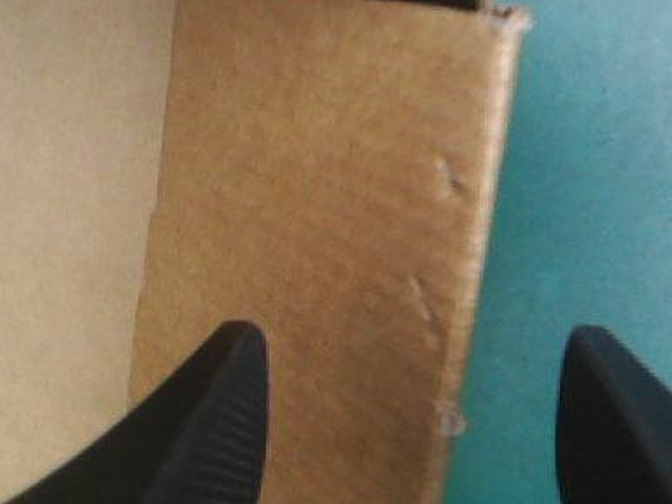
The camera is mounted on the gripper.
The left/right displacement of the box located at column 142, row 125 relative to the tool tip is 2.9in to the left.
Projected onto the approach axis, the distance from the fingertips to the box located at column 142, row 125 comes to 5.0in.
